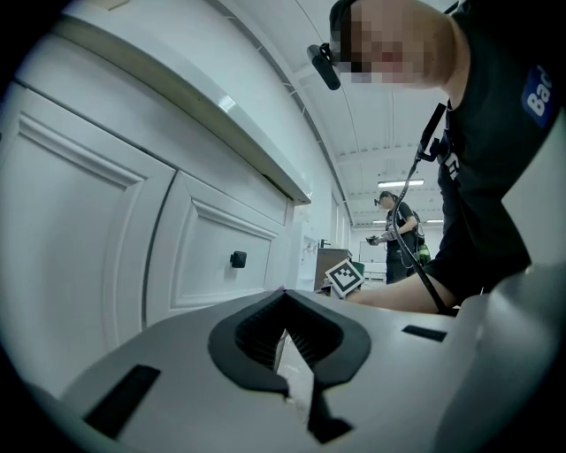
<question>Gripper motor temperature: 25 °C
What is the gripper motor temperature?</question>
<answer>25 °C</answer>
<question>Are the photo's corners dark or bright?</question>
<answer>Dark</answer>
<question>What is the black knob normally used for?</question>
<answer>Pulling a cabinet open</answer>
<question>camera distance: the point at pixel [226, 257] less than pixel [332, 257]?</question>
<answer>yes</answer>
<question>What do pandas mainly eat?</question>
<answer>Bamboo</answer>
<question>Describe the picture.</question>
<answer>A gripper with black jaws is in front of white cabinets, with a person in a black shirt close by on the right and another person standing in the background of a bright white room.</answer>
